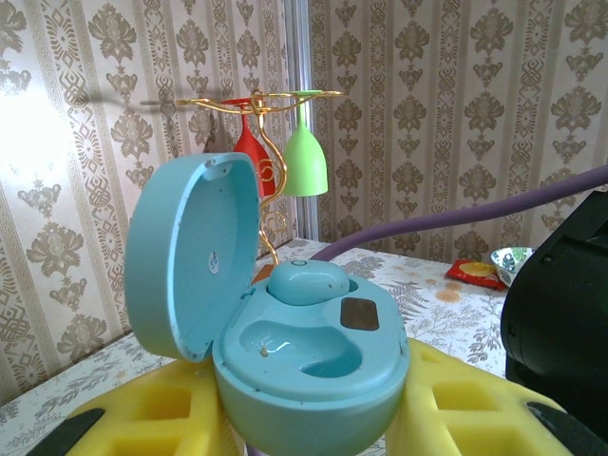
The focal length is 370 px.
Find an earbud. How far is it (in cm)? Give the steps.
Pixel: (298, 282)
Edges: (268, 283), (349, 283)
Apparent size = 349 − 268 = 81 px
Physical size ≈ 2.0 cm
Depth = focal length × physical size ÷ apparent size = 370 × 2.0 ÷ 81 = 9.1 cm
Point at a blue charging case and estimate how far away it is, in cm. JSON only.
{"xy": [307, 344], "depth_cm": 7.7}
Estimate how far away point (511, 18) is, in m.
0.625
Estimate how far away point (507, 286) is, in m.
0.618
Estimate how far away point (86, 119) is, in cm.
49.9
